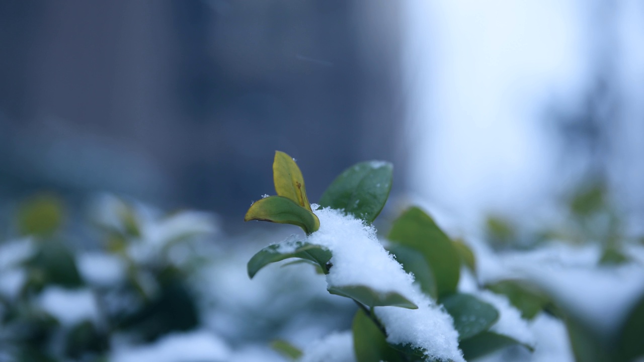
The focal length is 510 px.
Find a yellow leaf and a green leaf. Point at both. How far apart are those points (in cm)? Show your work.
Yellow leaf: at (283, 213), depth ≈ 18.2 cm
Green leaf: at (429, 247), depth ≈ 23.6 cm
Gap in the image plane ≈ 6.6 cm
Depth gap = 23.6 - 18.2 = 5.4 cm
Total distance = sqrt(gap in the image plane^2 + depth gap^2) = sqrt(6.6^2 + 5.4^2) = 8.5 cm
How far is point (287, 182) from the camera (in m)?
0.193
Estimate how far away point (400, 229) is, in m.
0.239
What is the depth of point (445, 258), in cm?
23.4
